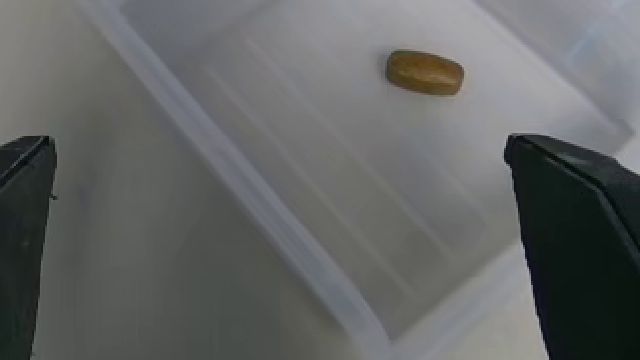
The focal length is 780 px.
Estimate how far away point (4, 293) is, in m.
0.092
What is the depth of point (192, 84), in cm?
20.7
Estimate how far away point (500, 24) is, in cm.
20.6
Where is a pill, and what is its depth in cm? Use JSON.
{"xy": [427, 70], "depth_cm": 19.4}
